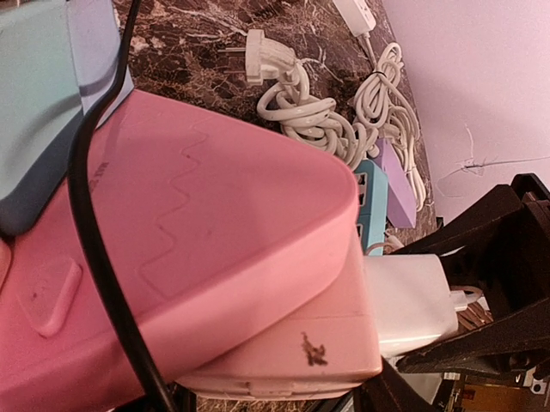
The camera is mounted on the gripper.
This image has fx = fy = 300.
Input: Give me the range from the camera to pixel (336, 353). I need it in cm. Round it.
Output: 7 centimetres.
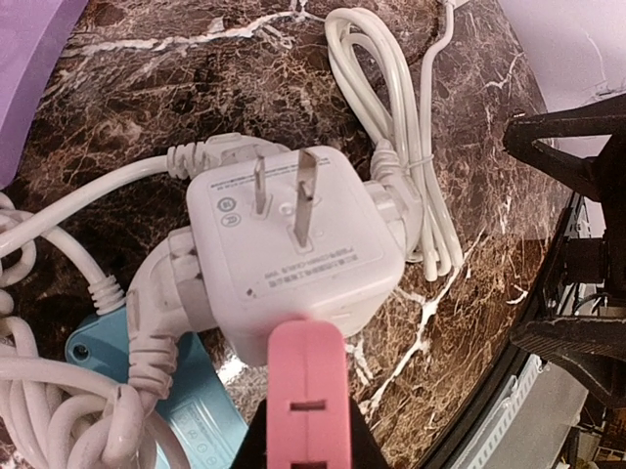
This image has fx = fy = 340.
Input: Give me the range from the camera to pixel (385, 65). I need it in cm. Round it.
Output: 16 centimetres.
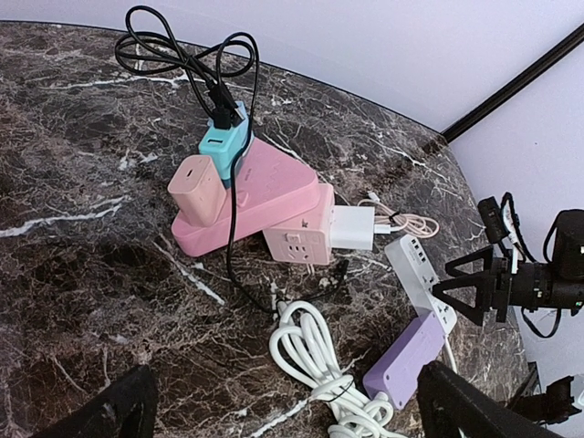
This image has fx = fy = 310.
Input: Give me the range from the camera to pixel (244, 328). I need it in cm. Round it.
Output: 28 centimetres.
